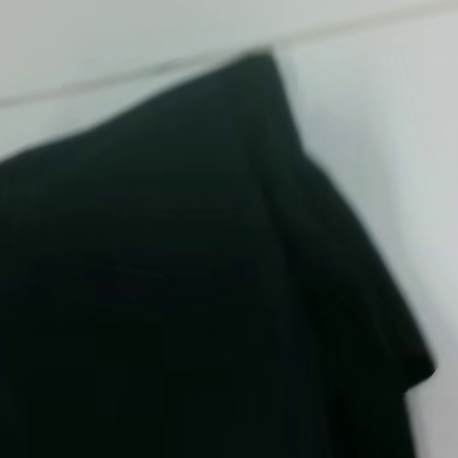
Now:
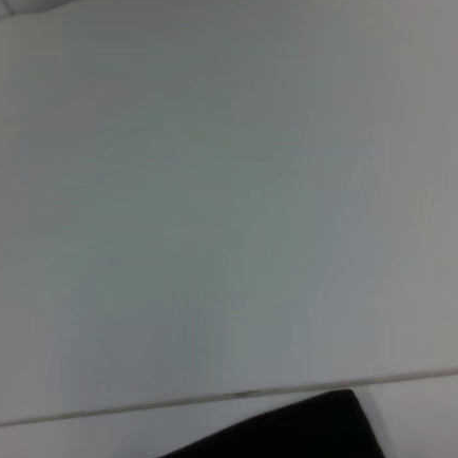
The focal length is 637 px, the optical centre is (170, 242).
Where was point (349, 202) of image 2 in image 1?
out of view
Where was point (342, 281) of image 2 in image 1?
out of view
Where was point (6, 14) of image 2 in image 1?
out of view
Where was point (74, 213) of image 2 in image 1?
out of view
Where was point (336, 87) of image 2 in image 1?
out of view
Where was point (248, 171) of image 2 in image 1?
out of view
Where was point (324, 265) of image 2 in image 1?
out of view
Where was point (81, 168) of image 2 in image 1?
out of view
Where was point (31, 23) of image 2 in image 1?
out of view
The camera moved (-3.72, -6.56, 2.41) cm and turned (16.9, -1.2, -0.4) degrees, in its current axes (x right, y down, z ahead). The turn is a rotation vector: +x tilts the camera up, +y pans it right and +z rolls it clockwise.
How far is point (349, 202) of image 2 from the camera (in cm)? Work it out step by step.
Same point in image 1: out of view, so can't triangulate
Estimated depth ≈ 39.5 cm
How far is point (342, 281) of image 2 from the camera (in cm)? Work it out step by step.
Same point in image 1: out of view, so can't triangulate
Estimated depth ≈ 36.0 cm
